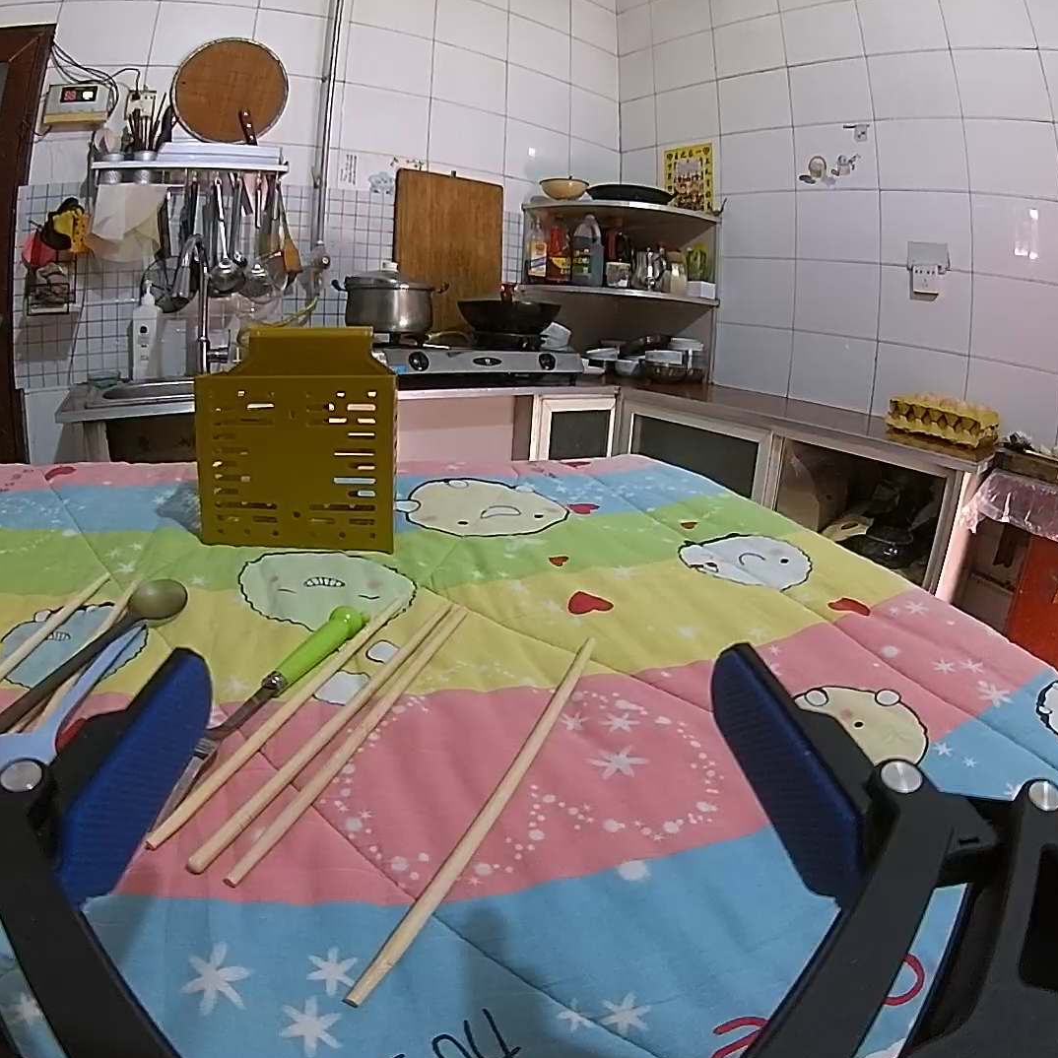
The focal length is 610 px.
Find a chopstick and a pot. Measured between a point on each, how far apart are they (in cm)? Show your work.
Chopstick: pixel (409, 675), depth ≈ 28.0 cm
Pot: pixel (387, 301), depth ≈ 155.9 cm
Gap across the image ≈ 56.8 cm
Depth gap = 155.9 - 28.0 = 127.9 cm
Straight-line distance = sqrt(gap across the image^2 + depth gap^2) = sqrt(56.8^2 + 127.9^2) = 139.9 cm
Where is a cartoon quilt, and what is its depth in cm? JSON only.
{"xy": [633, 919], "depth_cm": 14.2}
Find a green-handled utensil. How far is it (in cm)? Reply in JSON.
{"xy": [344, 622], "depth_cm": 32.3}
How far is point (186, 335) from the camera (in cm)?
162.9
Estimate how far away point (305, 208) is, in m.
1.738
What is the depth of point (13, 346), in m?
1.377
